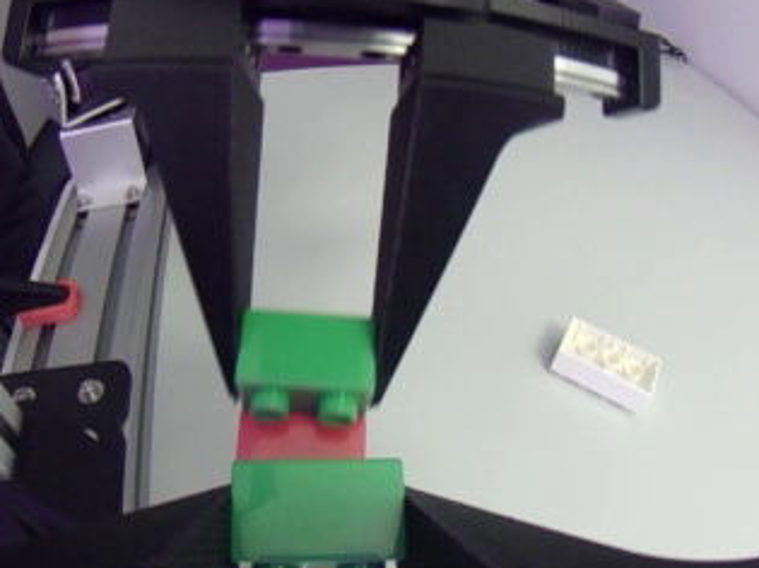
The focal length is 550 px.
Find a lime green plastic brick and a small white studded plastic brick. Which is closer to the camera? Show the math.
Lime green plastic brick: pixel (316, 506), depth ~ 9.9 cm
Small white studded plastic brick: pixel (601, 362), depth ~ 29.5 cm
Comparison: 9.9 < 29.5
Closer to the camera: lime green plastic brick
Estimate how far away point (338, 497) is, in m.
0.100
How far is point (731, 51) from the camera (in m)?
0.645
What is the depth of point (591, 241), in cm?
39.7
